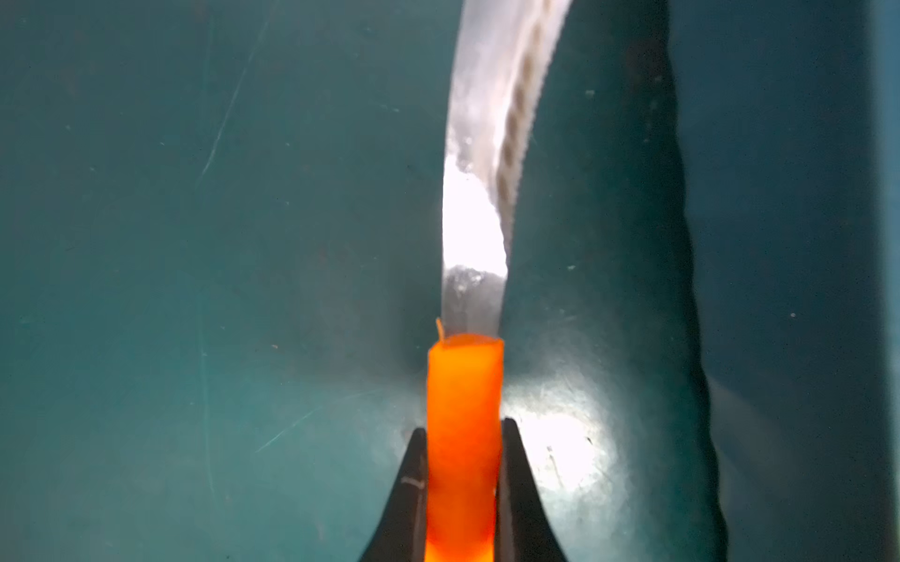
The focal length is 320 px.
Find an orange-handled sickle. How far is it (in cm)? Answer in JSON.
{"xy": [464, 483], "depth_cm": 7.4}
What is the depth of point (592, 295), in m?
0.11
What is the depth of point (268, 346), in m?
0.13
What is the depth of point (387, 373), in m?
0.12
